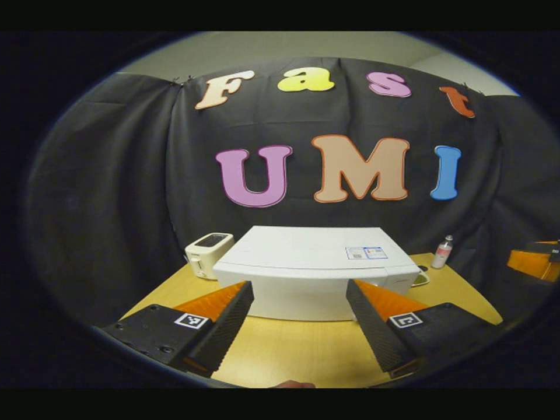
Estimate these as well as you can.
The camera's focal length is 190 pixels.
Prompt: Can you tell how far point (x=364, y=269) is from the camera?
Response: 29.9 centimetres

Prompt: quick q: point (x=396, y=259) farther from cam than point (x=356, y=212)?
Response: no

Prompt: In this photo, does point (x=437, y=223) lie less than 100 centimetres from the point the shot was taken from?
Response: yes

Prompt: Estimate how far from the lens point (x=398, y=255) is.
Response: 32.5 centimetres

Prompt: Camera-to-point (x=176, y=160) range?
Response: 73.2 centimetres

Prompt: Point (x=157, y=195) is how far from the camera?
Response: 72.0 centimetres

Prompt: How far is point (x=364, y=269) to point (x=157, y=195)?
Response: 85.8 centimetres

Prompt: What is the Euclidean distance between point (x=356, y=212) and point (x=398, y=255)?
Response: 32.1 centimetres

